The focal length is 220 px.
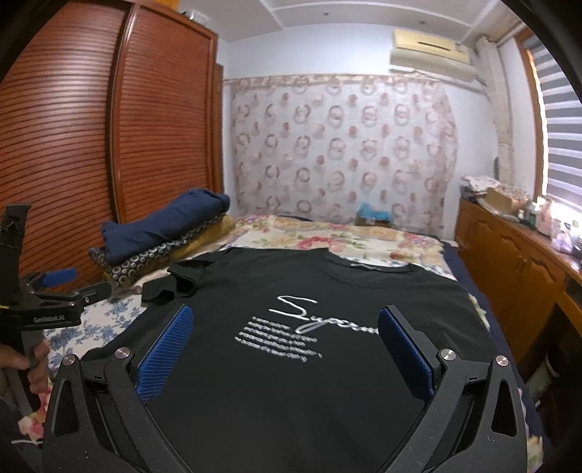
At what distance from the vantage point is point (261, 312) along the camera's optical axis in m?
0.295

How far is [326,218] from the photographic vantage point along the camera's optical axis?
220.1cm

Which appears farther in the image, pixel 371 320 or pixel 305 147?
pixel 305 147

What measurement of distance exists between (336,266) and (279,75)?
7.297ft

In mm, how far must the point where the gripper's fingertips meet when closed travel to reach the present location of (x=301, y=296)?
209

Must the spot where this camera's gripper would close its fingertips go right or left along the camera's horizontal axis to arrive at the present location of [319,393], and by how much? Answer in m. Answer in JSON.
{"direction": "right", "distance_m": 0.032}

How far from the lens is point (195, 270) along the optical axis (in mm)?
367

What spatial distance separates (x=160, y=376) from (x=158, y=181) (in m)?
1.097

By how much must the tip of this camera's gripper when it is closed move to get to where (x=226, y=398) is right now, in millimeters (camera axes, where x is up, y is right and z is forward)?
(-111, -56, 38)

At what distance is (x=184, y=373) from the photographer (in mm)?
188

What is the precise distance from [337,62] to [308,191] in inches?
54.66

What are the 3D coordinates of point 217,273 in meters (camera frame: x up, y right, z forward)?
(-0.056, -0.118, 0.381)

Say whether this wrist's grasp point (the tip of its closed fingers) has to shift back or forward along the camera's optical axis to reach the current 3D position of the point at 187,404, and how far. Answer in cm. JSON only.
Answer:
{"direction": "forward", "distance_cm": 2.4}

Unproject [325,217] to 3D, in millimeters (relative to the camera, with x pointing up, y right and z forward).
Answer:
(238, 400, 2204)

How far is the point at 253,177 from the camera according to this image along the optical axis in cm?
229.2

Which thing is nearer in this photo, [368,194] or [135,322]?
[135,322]

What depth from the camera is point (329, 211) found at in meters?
2.173

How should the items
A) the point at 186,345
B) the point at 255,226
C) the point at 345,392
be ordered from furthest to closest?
1. the point at 255,226
2. the point at 186,345
3. the point at 345,392

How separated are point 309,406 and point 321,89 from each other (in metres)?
2.289

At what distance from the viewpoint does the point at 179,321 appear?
0.098 meters

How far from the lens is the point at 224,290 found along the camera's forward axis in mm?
336

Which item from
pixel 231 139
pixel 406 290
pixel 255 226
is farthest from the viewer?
pixel 231 139

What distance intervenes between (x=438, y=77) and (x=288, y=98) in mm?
1544

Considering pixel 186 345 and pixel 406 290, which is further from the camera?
pixel 406 290

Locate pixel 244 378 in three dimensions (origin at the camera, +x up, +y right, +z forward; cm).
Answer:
(-13.8, -4.0, 19.3)

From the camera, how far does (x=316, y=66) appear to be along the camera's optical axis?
5.543 ft

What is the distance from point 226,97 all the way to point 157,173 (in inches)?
65.28
